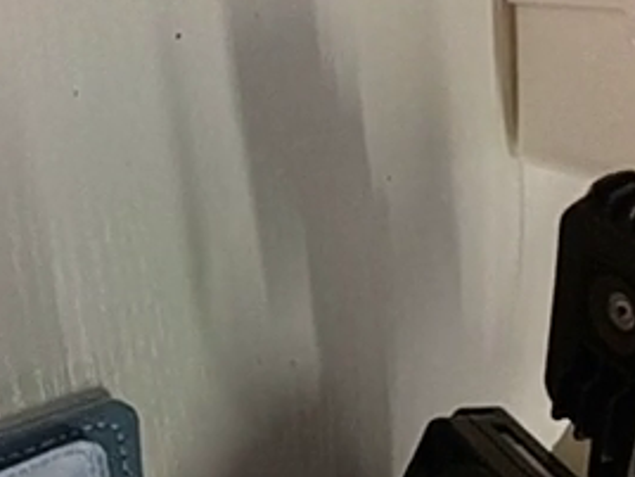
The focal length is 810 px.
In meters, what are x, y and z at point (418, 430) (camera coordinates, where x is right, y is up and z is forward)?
(0.031, -0.058, 0.238)

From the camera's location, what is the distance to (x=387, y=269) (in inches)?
8.14

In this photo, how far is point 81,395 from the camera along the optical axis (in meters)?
0.12

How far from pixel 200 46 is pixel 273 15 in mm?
23

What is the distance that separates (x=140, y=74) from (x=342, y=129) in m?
0.06

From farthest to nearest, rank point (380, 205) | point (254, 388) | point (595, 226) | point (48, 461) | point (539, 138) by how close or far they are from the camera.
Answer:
point (539, 138) > point (380, 205) > point (254, 388) > point (595, 226) > point (48, 461)

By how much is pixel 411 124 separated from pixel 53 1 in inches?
4.71

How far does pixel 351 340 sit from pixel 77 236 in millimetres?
93

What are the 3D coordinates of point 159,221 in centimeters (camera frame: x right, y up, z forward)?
(-2.6, 0.3, 13.3)

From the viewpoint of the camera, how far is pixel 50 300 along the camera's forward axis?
115 millimetres

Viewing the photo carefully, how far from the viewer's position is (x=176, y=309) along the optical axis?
0.14 meters

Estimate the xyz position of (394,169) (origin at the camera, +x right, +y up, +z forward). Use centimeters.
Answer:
(2.0, 1.7, 20.5)

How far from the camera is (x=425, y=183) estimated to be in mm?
222

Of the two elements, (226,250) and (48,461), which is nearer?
(48,461)

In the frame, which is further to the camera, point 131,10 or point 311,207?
point 311,207

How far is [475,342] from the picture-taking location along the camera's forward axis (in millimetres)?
271

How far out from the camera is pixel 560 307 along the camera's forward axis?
0.15m

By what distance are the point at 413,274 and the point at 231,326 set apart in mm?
80

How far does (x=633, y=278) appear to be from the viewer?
135 mm

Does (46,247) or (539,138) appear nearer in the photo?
(46,247)

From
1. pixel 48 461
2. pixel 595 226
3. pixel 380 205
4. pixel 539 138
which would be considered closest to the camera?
pixel 48 461

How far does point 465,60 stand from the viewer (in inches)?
9.36

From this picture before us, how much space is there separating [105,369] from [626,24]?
19.8 centimetres
